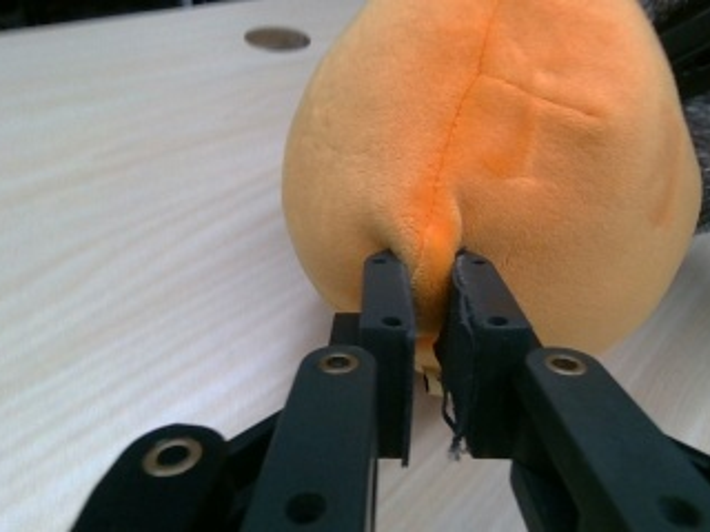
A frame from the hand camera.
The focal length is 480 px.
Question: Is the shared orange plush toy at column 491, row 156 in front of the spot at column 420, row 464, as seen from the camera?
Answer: Yes.

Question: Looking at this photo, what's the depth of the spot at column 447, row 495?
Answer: 14.1 cm.

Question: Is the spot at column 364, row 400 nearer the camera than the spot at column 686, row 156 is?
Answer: Yes.

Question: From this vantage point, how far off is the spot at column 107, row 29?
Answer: 35.7 cm.

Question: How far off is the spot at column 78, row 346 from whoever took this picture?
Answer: 16.8 cm.

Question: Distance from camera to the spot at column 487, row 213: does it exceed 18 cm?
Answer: No.

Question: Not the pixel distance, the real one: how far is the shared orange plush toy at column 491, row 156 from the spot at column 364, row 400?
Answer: 5.7 cm.

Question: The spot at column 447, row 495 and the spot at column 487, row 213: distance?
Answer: 9.0 cm.

